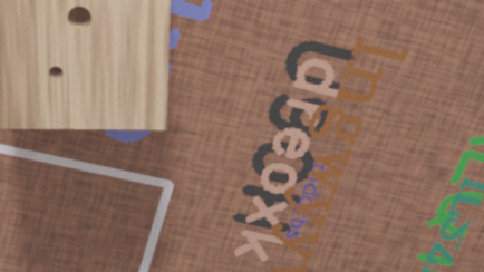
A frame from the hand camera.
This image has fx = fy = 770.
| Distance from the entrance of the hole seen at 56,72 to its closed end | 0.2 inches |
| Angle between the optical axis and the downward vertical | 26 degrees |
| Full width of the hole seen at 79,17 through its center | 0.3 inches |
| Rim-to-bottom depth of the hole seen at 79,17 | 0.3 inches |
